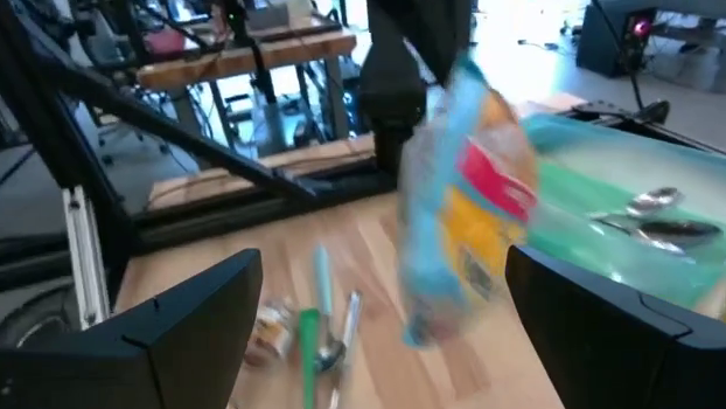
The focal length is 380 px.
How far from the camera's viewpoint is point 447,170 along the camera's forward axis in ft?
0.476

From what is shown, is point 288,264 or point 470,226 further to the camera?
point 288,264

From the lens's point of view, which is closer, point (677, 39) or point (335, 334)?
point (335, 334)

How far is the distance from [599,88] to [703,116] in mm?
684

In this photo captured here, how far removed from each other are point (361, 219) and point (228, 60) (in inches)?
43.89

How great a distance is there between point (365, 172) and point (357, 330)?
9.85 inches

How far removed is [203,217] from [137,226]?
0.261ft

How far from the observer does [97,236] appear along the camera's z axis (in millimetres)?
394

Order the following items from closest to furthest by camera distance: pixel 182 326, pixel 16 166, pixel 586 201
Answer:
pixel 182 326 → pixel 586 201 → pixel 16 166

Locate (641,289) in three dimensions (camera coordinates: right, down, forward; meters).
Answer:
(0.234, 0.071, 0.320)

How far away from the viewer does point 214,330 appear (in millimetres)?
78

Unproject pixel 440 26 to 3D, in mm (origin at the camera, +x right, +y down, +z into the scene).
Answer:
(32, -74, 158)

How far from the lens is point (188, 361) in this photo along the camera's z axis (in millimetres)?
69

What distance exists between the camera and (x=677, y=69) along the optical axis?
301.3 cm

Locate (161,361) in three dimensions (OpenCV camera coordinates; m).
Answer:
(-0.033, 0.025, 0.061)

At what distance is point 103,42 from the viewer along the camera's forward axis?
164.8 cm

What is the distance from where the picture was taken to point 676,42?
3111 mm

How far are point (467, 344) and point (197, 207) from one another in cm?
37.2

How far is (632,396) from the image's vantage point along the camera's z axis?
7.1 cm

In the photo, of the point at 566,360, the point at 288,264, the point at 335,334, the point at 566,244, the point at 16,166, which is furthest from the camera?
the point at 16,166

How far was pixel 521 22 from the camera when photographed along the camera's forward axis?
413.7 cm

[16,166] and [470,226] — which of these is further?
[16,166]

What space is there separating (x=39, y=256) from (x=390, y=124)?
463mm
